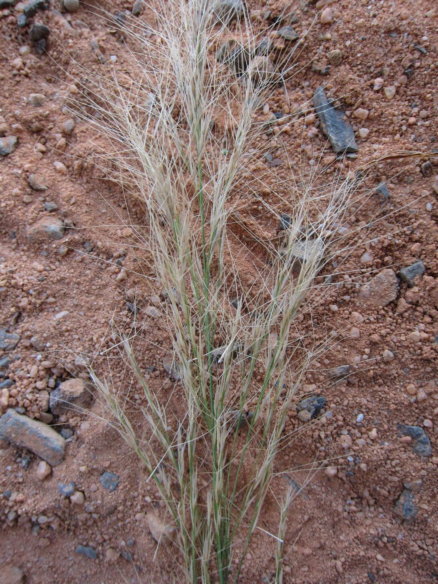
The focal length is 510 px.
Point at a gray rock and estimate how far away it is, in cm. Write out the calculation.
Location: (333, 124)
Edges: (314, 91), (350, 151)
Size in the image = sqrt((350 - 314)^2 + (151 - 91)^2) = 70 px
Physical size ≈ 3.1 cm
Depth = focal length * physical size / size in the image = 510 * 3.1 / 70 = 22.6 cm
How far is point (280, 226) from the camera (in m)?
0.224
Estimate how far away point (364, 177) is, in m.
0.216
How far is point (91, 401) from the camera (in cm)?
21.2
